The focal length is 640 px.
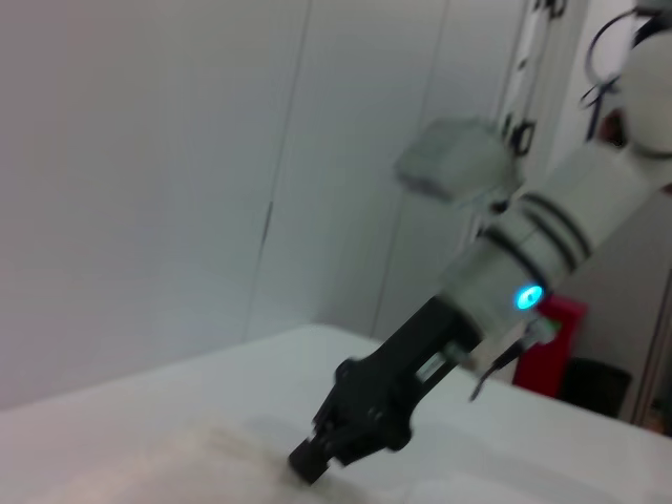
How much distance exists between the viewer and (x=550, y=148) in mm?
2299

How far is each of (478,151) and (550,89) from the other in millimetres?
2122

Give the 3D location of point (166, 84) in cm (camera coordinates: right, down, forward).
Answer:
(-13.2, -13.9, 52.4)

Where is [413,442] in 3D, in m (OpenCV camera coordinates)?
(0.071, 0.159, 0.542)

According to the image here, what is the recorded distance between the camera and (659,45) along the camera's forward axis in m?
0.37

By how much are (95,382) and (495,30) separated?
41.64 inches

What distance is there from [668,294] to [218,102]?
2.77m

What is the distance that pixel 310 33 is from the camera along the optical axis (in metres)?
0.69

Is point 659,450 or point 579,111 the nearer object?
point 659,450

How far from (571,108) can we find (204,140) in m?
2.09

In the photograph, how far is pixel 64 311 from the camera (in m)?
0.49

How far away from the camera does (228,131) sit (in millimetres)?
609

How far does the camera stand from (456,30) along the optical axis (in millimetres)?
1082

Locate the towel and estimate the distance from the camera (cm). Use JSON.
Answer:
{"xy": [210, 462], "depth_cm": 43.6}

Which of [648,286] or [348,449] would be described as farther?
[648,286]

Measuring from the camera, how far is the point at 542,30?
7.310ft

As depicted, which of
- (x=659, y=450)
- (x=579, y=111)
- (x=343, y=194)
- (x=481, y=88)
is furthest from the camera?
(x=579, y=111)

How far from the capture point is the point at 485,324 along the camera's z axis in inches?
15.06
